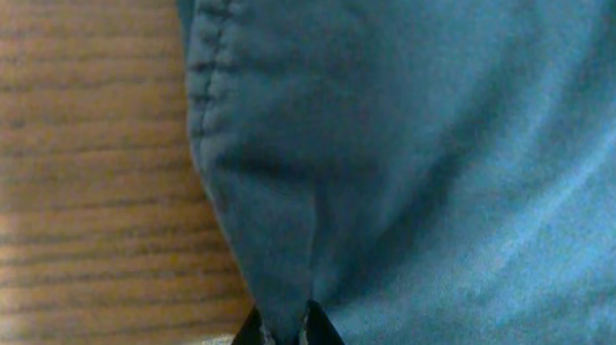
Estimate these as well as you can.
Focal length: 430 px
What is the depth value of point 292,344, in cm? Just the number.
8.5
What is the depth value of point 207,109, in cm? Just the number.
9.4
What is the depth value of point 166,94, in cm? Just the number.
9.3
What is the depth value of point 354,216, in cm? Just the number.
10.6
What is the depth value of point 265,88, in cm? Just the number.
9.8
